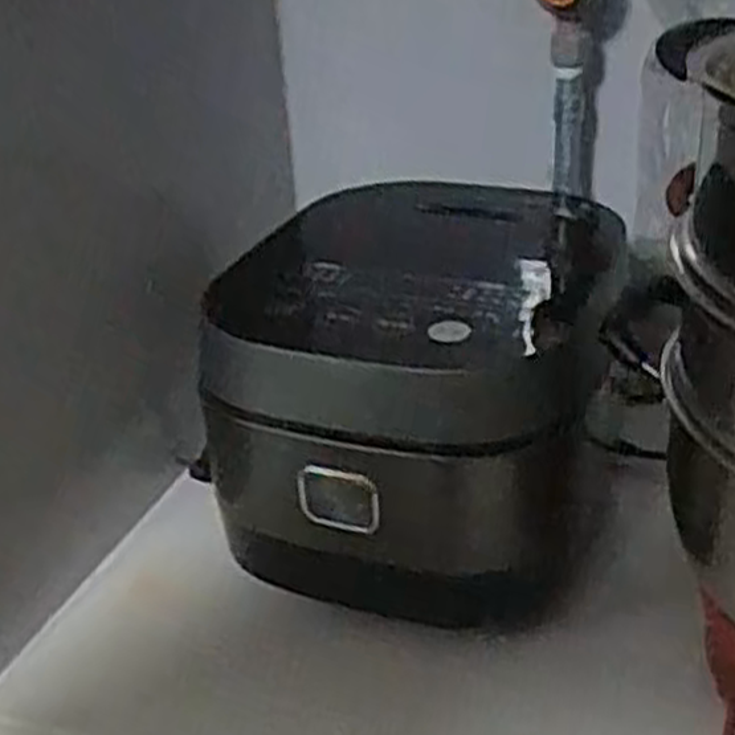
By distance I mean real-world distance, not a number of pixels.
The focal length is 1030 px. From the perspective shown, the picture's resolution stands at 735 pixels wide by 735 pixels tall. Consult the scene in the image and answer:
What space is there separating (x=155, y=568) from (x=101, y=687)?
10.2 centimetres

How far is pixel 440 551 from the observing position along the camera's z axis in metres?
0.64

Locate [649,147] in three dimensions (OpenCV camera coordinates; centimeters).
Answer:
(25.1, -19.6, 91.5)

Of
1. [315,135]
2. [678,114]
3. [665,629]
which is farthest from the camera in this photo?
[315,135]

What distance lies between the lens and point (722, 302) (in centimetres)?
47.5

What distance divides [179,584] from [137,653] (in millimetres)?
63

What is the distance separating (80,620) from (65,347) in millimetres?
265

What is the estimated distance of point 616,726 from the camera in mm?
628

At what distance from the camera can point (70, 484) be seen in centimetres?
91.0

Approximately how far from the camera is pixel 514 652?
69.1 centimetres

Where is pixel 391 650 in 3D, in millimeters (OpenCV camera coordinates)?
(16, 194, 703)

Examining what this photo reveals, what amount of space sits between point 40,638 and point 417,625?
26.6 cm

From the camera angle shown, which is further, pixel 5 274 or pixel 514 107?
pixel 514 107

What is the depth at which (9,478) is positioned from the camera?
35.87 inches

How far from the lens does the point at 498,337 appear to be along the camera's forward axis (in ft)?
2.10

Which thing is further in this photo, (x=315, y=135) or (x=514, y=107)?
(x=315, y=135)

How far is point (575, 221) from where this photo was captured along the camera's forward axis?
2.673 ft

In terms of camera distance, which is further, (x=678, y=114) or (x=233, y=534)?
(x=678, y=114)

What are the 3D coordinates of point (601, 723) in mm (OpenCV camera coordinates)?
(145, 221, 632)

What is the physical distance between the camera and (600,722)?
2.078 ft

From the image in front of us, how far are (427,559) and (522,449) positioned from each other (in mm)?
103

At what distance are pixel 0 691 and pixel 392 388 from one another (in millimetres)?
341

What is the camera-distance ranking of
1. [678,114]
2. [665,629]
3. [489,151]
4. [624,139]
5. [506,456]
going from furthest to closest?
[489,151] → [624,139] → [678,114] → [665,629] → [506,456]
